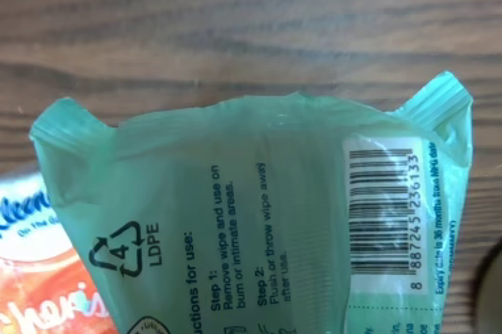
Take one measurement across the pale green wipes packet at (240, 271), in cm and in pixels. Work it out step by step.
Real size ≈ 6.4 cm
Opposite edges: (94, 282), (452, 257)
Size in pixels = √((452 − 94)² + (282 − 257)²) = 359 px
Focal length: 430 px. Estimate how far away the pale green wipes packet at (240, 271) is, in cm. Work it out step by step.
Distance = focal length × real size / size in pixels = 430 × 6.4 / 359 = 7.7 cm
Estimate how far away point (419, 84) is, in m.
0.143
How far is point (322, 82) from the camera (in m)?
0.141
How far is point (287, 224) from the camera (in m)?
0.075
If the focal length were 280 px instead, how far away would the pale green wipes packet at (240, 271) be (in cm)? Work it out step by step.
Distance = focal length × real size / size in pixels = 280 × 6.4 / 359 = 5.0 cm
